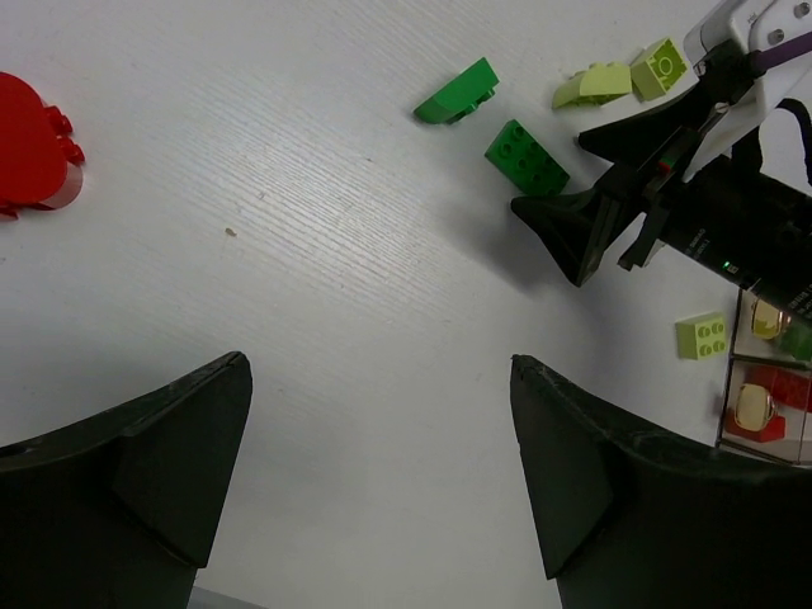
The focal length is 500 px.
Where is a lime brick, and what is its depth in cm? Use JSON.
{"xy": [702, 335], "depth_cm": 41.5}
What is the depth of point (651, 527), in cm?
6.6
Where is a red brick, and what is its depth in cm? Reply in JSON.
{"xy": [58, 121], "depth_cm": 25.1}
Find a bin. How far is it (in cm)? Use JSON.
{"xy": [761, 412], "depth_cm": 41.2}
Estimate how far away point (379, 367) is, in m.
0.343
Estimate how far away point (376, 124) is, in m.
0.330
